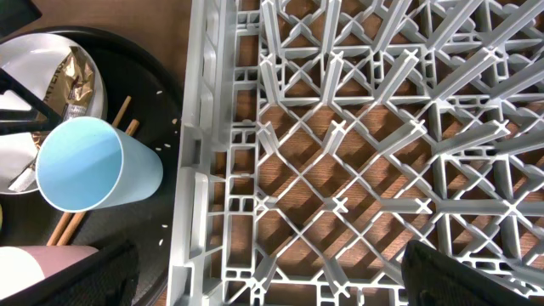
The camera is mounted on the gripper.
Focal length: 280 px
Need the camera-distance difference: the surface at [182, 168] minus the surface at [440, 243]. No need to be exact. Just about -6 cm.
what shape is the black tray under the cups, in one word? round
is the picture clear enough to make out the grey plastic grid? yes, the grid is lit well enough and sharp enough to see its slats clearly.
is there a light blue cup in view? yes, there is
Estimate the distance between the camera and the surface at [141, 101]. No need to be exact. 32 cm from the camera.
